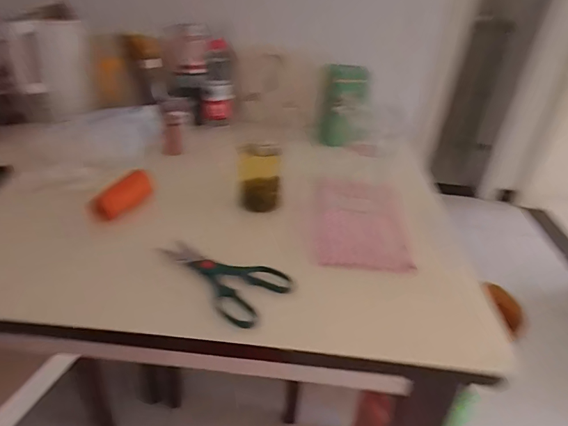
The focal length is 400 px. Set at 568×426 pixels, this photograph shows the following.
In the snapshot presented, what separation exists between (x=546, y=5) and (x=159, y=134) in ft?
5.768

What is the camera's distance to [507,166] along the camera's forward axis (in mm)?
2156

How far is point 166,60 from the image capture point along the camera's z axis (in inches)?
31.24

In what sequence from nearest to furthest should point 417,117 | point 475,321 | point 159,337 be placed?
point 159,337 → point 475,321 → point 417,117

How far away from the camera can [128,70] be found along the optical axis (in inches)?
30.66

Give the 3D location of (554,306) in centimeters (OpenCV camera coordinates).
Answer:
(114.8, 39.7, 167.7)

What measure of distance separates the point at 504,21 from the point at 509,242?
1093 mm

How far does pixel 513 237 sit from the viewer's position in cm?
207.3

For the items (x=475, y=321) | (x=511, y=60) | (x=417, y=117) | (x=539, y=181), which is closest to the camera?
(x=475, y=321)

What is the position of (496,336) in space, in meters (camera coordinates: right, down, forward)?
(0.279, 0.162, 0.518)

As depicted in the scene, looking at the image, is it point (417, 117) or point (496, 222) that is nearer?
point (417, 117)

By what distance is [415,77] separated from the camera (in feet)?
3.752

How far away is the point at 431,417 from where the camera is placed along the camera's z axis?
543mm

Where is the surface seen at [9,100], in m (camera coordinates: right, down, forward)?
(-0.490, -0.201, 0.706)

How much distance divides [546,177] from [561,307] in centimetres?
77.1

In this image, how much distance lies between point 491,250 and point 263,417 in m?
1.428

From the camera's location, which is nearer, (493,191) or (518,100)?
(518,100)

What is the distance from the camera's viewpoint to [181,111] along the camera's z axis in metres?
0.865

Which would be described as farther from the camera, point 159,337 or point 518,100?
point 518,100

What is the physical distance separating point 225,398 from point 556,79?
6.400 ft

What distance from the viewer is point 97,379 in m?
1.039

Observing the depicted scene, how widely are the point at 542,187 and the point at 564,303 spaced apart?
0.719m

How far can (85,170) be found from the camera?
661 mm
